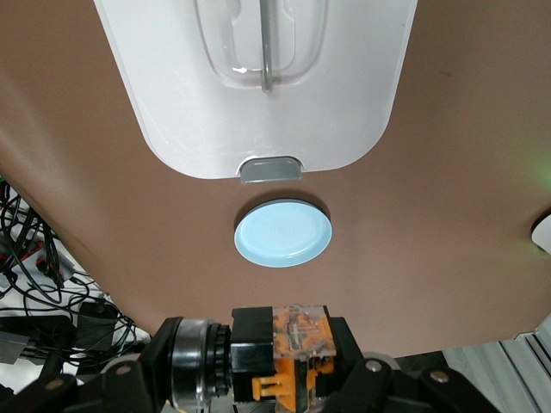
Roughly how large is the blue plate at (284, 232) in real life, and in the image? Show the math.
True span ≈ 18.4 cm
Edges: (235, 233), (331, 233)
Apparent span = 331 - 235 = 96 px
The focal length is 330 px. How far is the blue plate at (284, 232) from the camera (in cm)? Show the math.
Depth = focal length × true span / apparent span = 330 × 18.4 / 96 = 63.2 cm
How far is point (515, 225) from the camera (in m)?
0.723
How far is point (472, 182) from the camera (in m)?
0.614
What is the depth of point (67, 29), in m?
0.378
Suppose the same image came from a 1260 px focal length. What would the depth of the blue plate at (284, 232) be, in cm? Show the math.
Depth = focal length × true span / apparent span = 1260 × 18.4 / 96 = 241.5 cm
